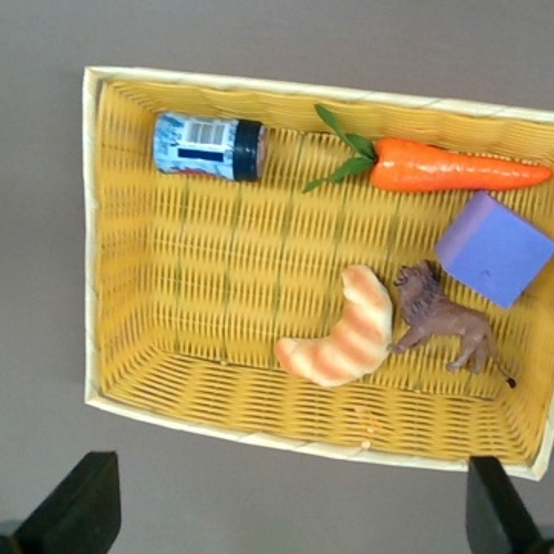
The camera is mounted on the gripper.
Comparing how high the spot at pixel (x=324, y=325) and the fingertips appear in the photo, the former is higher.
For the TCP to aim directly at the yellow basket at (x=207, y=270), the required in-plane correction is 0.101 m to the left and 0.004 m up.
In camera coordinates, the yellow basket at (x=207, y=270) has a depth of 0.520 m.
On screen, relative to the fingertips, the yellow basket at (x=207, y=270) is higher.
